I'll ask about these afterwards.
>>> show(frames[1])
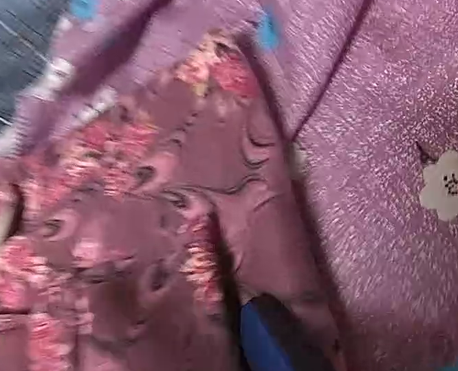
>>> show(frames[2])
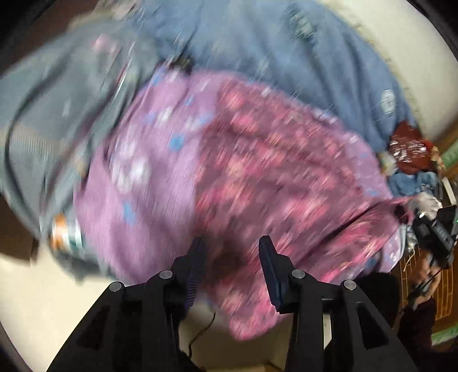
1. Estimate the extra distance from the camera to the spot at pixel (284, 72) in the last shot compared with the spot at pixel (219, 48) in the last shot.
67 mm
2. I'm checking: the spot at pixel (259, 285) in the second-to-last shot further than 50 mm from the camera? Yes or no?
yes
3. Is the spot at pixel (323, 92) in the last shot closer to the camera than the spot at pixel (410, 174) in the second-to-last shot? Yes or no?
no
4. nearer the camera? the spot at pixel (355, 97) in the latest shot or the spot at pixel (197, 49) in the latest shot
the spot at pixel (197, 49) in the latest shot
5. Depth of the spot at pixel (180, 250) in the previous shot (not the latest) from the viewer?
144 mm
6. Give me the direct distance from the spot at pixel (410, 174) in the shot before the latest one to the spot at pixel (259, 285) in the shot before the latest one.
59 mm
